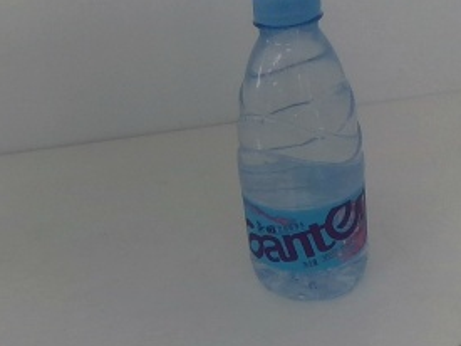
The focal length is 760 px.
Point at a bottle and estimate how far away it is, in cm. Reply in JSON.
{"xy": [299, 128], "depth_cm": 36.7}
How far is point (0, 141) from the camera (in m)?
0.653
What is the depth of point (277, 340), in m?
0.389
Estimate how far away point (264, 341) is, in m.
0.390
